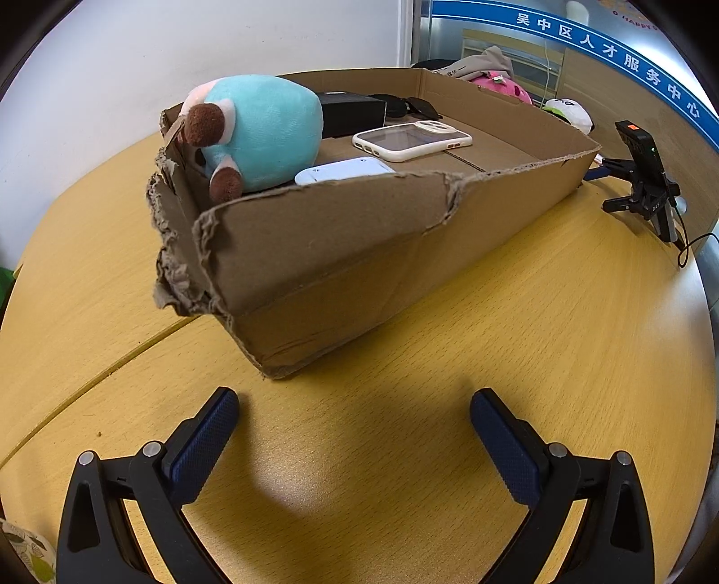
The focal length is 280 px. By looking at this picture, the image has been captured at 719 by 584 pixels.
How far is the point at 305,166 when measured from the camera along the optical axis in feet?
0.64

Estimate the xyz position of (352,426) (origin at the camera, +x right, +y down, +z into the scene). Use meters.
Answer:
(-0.002, 0.051, 0.117)

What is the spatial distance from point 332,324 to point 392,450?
0.203 feet

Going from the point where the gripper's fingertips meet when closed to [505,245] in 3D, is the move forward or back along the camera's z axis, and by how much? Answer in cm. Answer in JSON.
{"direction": "forward", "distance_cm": 6.1}

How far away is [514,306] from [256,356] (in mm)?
152

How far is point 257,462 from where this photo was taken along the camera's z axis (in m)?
0.10

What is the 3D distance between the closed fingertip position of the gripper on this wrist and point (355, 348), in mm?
18

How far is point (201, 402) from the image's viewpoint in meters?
0.12

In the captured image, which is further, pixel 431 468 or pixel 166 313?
pixel 166 313

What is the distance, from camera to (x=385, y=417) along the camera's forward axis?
4.69 inches

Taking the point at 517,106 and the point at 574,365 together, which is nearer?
the point at 574,365

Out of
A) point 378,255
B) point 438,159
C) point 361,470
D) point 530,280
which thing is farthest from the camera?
point 438,159

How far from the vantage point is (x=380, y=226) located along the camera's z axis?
0.217 ft

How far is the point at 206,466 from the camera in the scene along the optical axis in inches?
3.03

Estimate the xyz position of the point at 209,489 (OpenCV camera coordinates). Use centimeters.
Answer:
(-6.8, 8.2, 9.4)

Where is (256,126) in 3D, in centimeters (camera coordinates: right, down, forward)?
(-6.7, -12.3, 14.5)

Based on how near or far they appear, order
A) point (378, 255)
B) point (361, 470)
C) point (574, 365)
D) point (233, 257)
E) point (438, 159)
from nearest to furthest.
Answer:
point (233, 257), point (378, 255), point (361, 470), point (574, 365), point (438, 159)

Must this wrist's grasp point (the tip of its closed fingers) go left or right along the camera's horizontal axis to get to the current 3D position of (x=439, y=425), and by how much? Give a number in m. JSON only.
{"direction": "right", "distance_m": 0.038}

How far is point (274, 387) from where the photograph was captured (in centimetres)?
12.6

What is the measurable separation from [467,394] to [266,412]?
0.10 m

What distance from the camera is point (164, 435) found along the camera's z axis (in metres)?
0.10

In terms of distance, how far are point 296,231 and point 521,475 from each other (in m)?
0.09

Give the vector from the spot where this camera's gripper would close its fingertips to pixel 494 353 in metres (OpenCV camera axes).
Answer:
(0.076, -0.012, 0.007)

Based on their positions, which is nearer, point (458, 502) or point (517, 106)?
point (458, 502)

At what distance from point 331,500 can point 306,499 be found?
11 mm

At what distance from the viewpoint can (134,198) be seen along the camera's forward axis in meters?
0.24

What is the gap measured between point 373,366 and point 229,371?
7.4 centimetres
